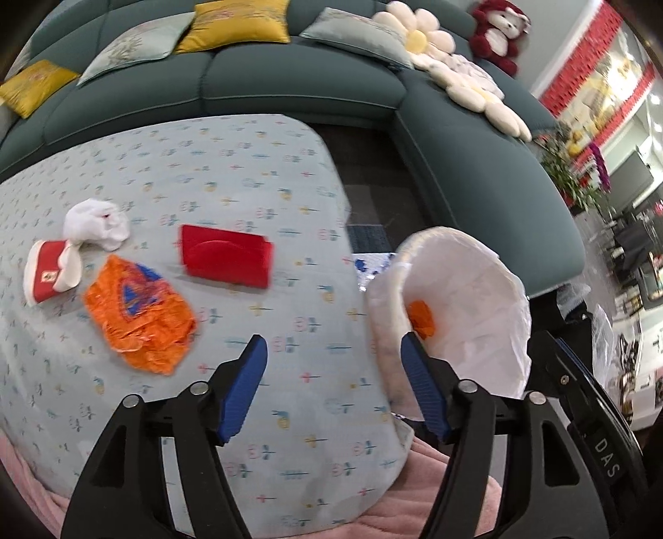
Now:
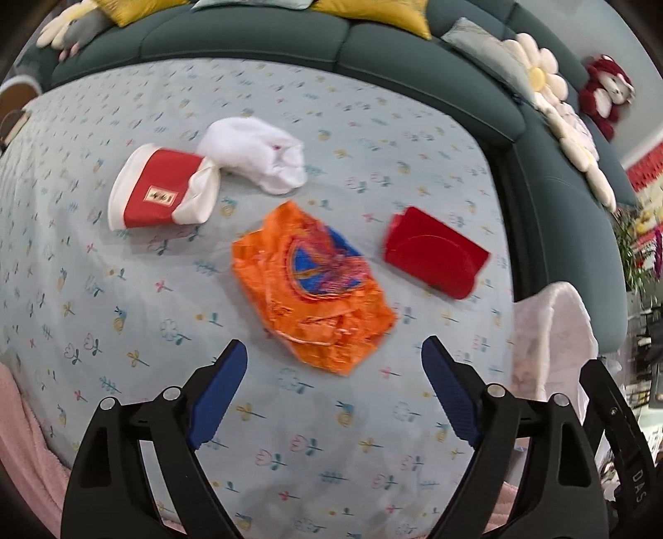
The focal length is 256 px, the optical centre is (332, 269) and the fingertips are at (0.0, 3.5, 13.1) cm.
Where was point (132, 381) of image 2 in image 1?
[62, 405]
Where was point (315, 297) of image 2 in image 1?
[131, 318]
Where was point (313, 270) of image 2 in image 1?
[135, 299]
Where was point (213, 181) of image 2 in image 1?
[75, 255]
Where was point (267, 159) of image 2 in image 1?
[100, 227]
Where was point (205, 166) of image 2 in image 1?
[67, 246]
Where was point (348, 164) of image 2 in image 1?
[164, 204]
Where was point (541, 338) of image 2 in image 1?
[391, 300]
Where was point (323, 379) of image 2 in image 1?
[155, 380]
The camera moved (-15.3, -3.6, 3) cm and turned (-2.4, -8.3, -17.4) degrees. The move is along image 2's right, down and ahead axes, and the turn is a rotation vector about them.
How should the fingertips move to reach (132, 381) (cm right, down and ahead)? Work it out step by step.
Same point in image 1: (62, 405)
Lens distortion: large, but it has little effect on this depth
Corrected for the turn = (62, 405) rotated by (2.4, 8.3, 17.4) degrees = (111, 306)
Disparity in y = 306 - 381 = -75 px
Pixels from centre = 306 - 269 = 37 px
Depth = (focal length · move down - pixels from centre · move ahead) / disparity = (256 · (-3.6) - 37 · 3) / (-75) = (-921.6 - 111) / (-75) = -1032.6 / (-75) = 13.8 cm
Right of the camera ≈ -15.5 cm
Down from the camera ≈ 8.7 cm
Offset = (right, down, depth) - fingertips = (-15.5, 8.7, 13.8) - (0.0, 3.5, 13.1) = (-15.5, 5.2, 0.7) cm
If I closed now, would that point be between the fingertips? no
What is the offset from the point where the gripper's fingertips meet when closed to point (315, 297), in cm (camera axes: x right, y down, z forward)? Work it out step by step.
Same point in image 1: (131, 318)
Lens distortion: too large to triangulate
Depth ≈ 17.7 cm
Right of the camera = (x - centre x) · depth / focal length = (315 - 332) · 17.7 / 256 = -1.2 cm
Down from the camera = (y - centre y) · depth / focal length = (297 - 269) · 17.7 / 256 = 1.9 cm
Offset = (right, down, depth) - fingertips = (-1.2, 1.9, 17.7) - (0.0, 3.5, 13.1) = (-1.2, -1.6, 4.6) cm
If I closed now, would that point be between the fingertips? no
